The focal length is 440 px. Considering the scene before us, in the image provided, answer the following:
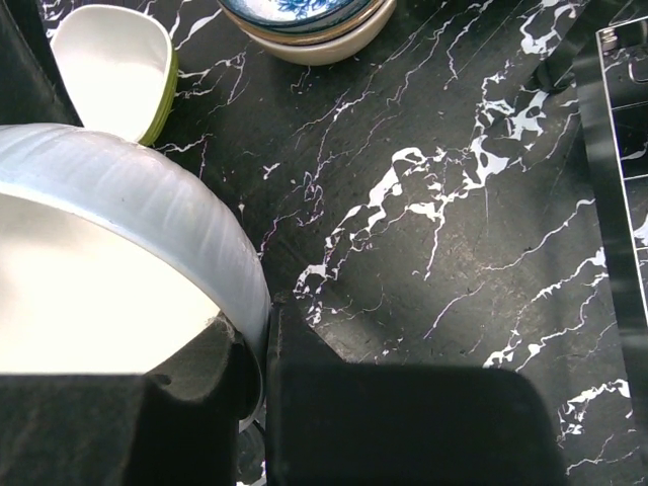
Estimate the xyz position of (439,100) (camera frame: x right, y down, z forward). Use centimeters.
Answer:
(7.8, -9.7, 30.8)

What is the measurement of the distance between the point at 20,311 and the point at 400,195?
0.237 meters

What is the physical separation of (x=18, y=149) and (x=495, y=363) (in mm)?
288

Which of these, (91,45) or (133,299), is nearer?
(133,299)

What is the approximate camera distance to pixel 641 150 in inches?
11.36

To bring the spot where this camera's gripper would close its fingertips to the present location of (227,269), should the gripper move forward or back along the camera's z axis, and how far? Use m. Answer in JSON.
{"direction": "back", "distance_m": 0.049}

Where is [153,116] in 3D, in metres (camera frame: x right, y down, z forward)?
(-0.115, -0.085, 0.287)

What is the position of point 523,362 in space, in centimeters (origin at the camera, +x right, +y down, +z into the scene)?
(12.7, 7.7, 29.1)

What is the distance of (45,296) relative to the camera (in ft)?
0.439

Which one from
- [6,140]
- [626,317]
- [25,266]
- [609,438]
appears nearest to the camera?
[6,140]

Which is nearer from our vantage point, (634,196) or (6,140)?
(6,140)

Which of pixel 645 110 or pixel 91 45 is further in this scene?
pixel 91 45

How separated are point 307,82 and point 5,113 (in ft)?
0.690

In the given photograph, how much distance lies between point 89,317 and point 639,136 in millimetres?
325

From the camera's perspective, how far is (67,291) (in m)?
0.136

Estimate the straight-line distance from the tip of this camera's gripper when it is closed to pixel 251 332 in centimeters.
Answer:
4.5

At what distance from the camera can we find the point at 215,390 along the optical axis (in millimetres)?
62

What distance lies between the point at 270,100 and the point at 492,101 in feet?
0.505

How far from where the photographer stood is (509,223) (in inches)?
11.69

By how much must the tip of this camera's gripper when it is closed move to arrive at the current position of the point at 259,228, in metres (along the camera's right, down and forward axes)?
(-0.027, -0.030, 0.174)

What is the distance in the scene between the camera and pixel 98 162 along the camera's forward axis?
0.290 feet

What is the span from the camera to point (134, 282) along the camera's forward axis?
135mm

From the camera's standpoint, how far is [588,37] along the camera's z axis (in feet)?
0.776

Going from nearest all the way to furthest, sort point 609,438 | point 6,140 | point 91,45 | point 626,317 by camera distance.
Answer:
1. point 6,140
2. point 626,317
3. point 609,438
4. point 91,45

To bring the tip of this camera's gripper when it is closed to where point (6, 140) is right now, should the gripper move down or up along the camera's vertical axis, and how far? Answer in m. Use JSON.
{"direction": "up", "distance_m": 0.041}

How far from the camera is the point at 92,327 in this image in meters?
0.137
